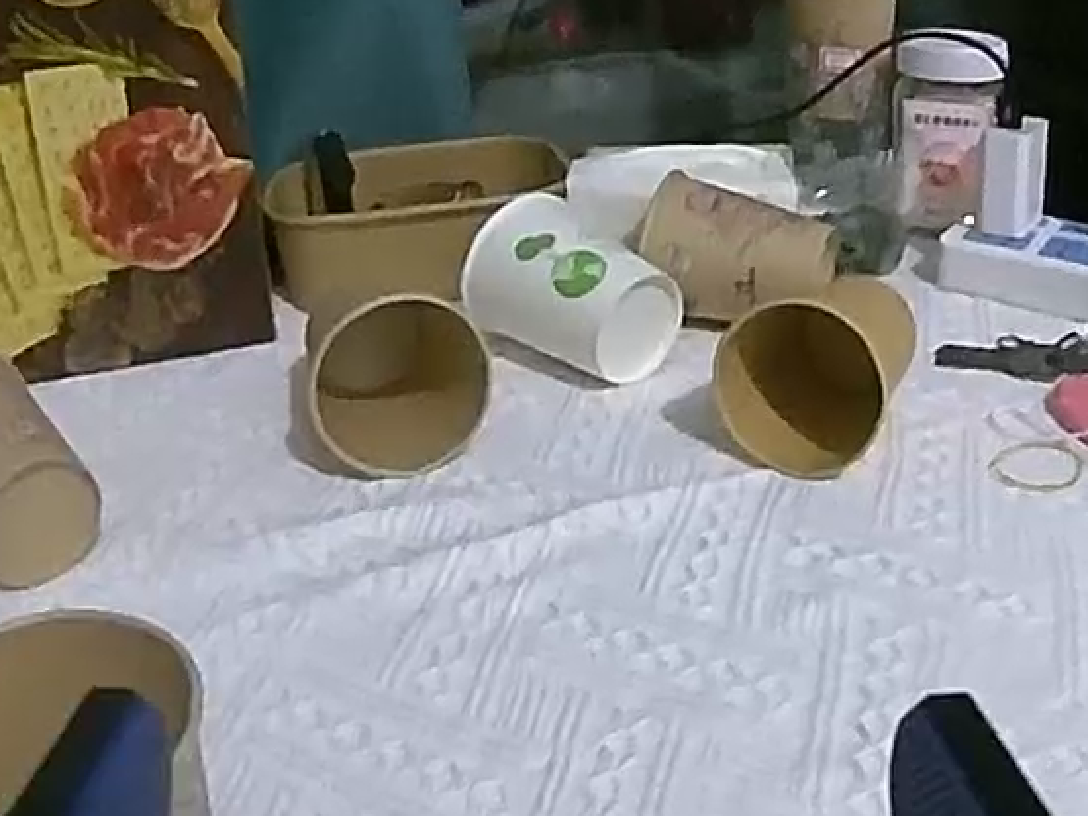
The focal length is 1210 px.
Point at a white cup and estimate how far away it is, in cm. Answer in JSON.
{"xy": [553, 287], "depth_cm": 52.9}
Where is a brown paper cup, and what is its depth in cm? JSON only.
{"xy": [802, 375], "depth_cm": 48.5}
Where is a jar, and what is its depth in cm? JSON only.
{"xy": [945, 75], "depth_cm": 64.0}
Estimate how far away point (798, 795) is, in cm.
31.6
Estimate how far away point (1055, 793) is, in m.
0.301
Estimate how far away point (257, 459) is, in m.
0.506
